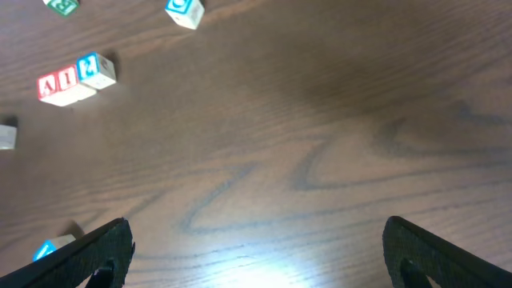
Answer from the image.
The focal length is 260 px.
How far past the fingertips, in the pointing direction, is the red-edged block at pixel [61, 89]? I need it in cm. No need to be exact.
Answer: 24 cm
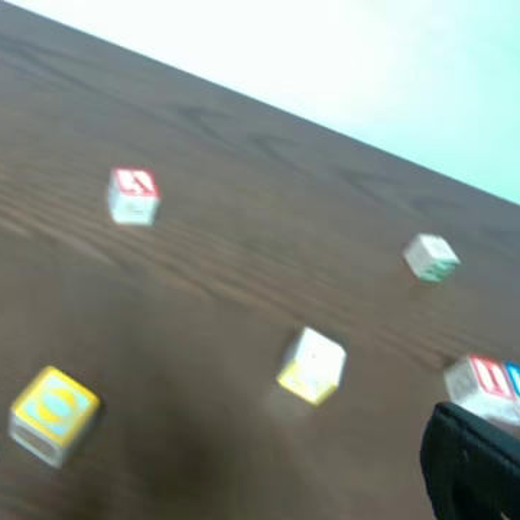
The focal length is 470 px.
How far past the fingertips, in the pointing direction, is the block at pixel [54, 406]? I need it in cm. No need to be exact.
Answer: 10 cm
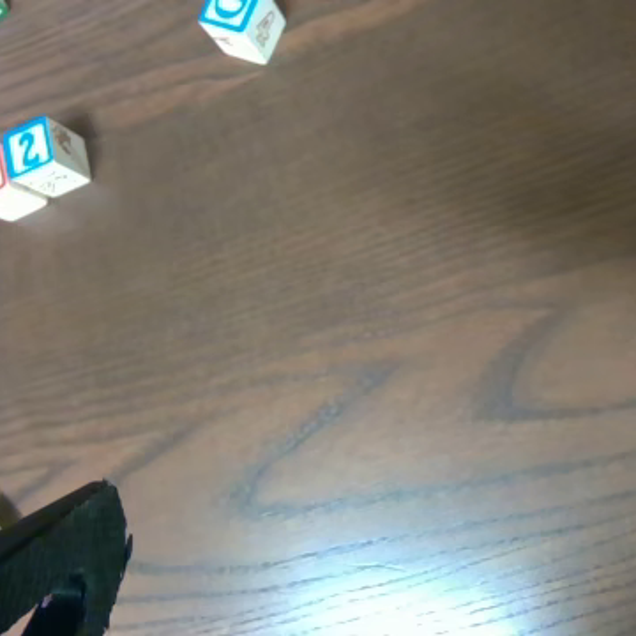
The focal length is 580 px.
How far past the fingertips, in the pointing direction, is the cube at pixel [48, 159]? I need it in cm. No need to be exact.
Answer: 24 cm
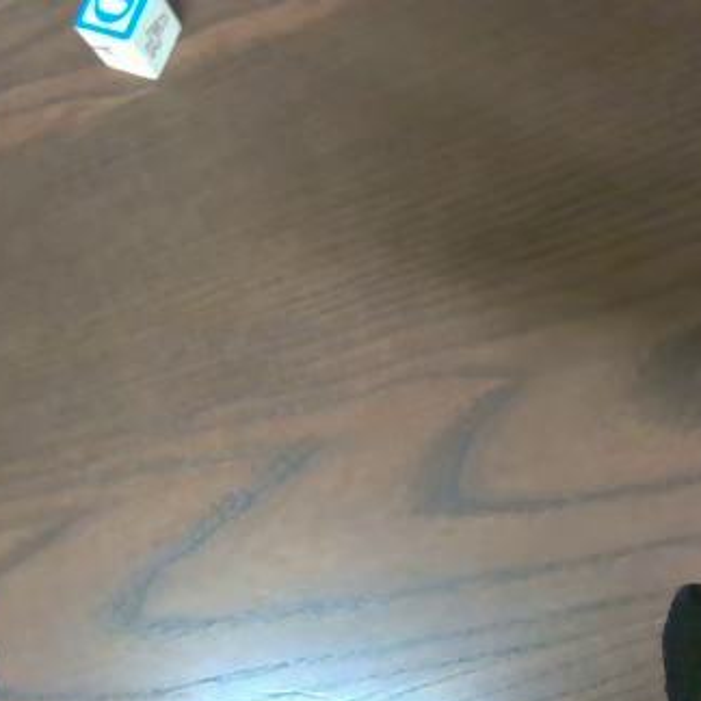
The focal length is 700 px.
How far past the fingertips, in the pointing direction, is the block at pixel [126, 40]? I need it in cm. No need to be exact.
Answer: 26 cm
